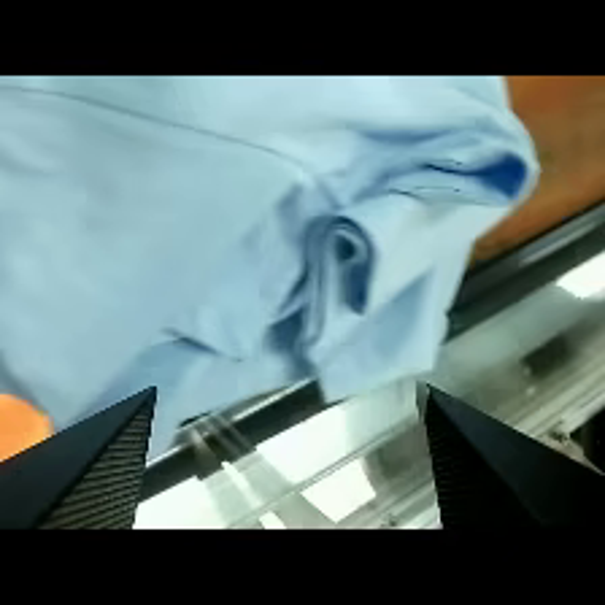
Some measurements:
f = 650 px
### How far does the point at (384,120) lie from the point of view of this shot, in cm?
34.4 cm

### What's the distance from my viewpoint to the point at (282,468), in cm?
37.1 cm

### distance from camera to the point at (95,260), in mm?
283 mm

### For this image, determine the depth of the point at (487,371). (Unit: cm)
44.7 cm

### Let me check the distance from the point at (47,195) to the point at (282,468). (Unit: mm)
198 mm

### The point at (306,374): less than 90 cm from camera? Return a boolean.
True

